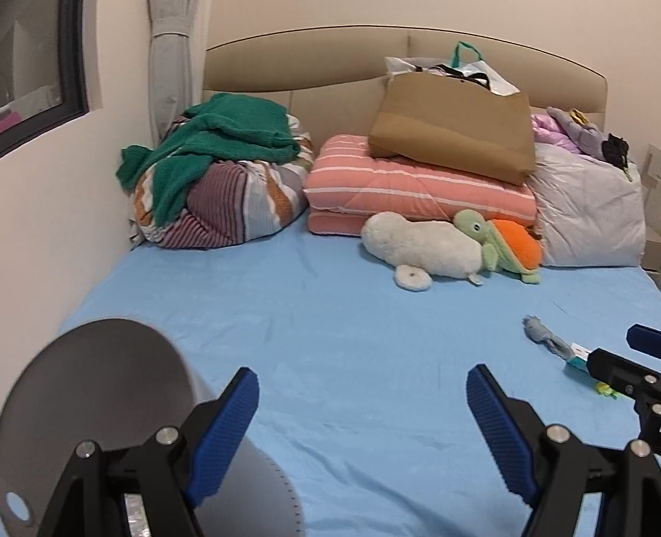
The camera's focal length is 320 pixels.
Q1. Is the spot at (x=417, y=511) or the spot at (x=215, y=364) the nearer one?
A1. the spot at (x=417, y=511)

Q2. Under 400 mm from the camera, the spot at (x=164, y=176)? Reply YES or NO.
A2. NO

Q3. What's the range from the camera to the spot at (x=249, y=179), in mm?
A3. 763 mm

